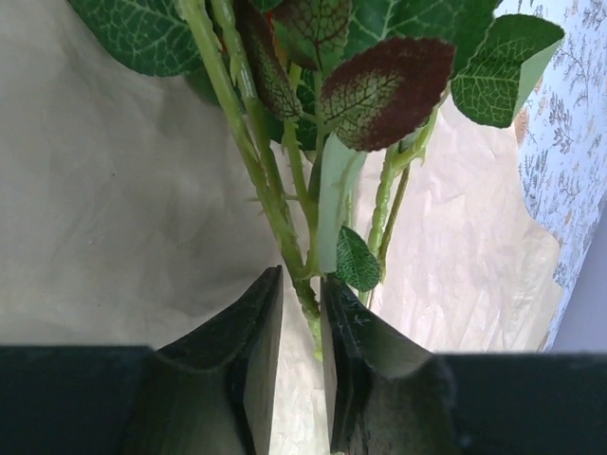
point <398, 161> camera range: 133 mm
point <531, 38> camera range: 109 mm
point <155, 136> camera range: 108 mm
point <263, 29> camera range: 88 mm
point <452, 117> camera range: 214 mm
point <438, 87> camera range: 81 mm
